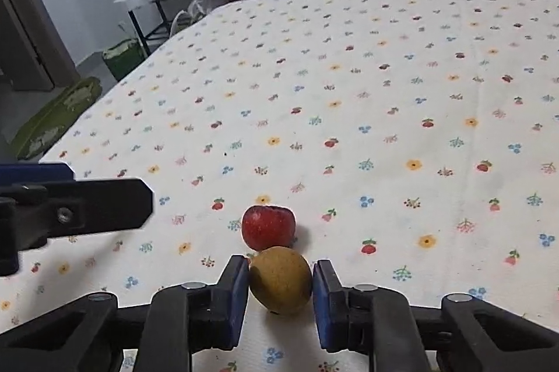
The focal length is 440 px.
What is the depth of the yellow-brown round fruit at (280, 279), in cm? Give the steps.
True span ≈ 2.2 cm
Endpoints: (280, 247), (280, 314)
Span in pixels = 314 - 247 = 67 px
Distance from the camera = focal length · true span / span in pixels = 440 · 2.2 / 67 = 14.4 cm
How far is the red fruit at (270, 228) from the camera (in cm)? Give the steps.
True span ≈ 2.4 cm
Endpoints: (241, 228), (295, 228)
Span in pixels = 295 - 241 = 54 px
Distance from the camera = focal length · true span / span in pixels = 440 · 2.4 / 54 = 19.6 cm
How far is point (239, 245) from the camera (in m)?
0.209
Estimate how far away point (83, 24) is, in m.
2.462
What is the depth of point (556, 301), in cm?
13.9
